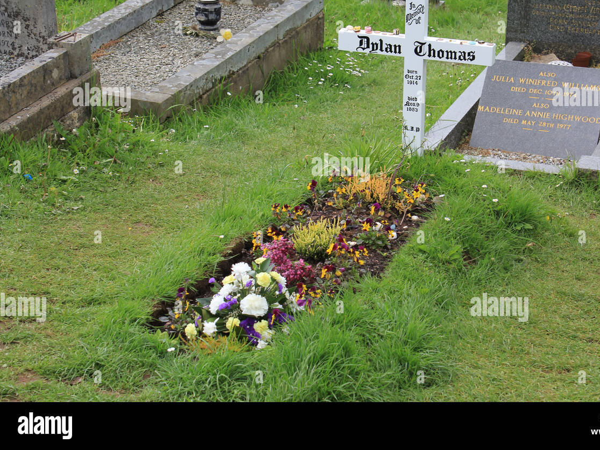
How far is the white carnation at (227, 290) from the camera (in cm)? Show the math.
Opposite edges: (219, 294), (234, 284)
Real size ≈ 10.0 cm
Apparent size = √((234 − 219)² + (294 − 284)²) = 18 px
Focal length ≈ 750 px
Distance from the camera = focal length × real size ÷ apparent size = 750 × 10.0 ÷ 18 = 416.7 cm
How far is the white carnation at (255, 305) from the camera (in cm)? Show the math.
Opposite edges: (239, 305), (268, 305)
Real size ≈ 14.8 cm
Apparent size = 268 − 239 = 29 px
Distance from the camera = focal length × real size ÷ apparent size = 750 × 14.8 ÷ 29 = 382.8 cm
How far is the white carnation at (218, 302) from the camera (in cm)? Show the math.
Opposite edges: (222, 294), (211, 313)
Real size ≈ 11.5 cm
Apparent size = √((222 − 211)² + (313 − 294)²) = 22 px
Distance from the camera = focal length × real size ÷ apparent size = 750 × 11.5 ÷ 22 = 392.0 cm
